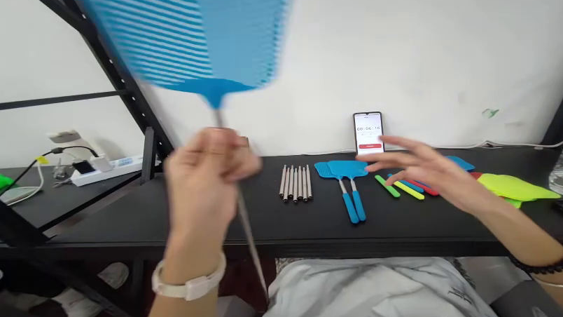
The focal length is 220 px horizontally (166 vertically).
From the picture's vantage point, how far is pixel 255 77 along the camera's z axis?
0.506 ft

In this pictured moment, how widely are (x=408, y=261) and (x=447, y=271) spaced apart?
2.84 inches

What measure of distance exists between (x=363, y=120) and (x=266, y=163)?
1.048ft

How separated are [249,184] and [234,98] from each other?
34.2 centimetres

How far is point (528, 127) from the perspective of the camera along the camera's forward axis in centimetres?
50.4

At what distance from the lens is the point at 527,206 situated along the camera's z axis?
1.045ft

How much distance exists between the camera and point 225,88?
16.1 centimetres

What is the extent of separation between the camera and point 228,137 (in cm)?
18.2

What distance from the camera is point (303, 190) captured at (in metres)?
0.481

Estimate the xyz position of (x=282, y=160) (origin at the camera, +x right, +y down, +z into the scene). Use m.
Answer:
(0.009, 0.008, 0.669)

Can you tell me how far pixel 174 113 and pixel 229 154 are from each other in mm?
650

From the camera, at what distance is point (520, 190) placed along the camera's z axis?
339mm

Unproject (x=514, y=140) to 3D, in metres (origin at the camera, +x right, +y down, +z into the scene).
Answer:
(0.675, -0.069, 0.531)

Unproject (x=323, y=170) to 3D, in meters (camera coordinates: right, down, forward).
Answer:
(0.107, 0.041, 0.548)

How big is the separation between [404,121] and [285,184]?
412mm

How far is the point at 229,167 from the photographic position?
193mm

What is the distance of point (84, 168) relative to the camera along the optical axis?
760 mm
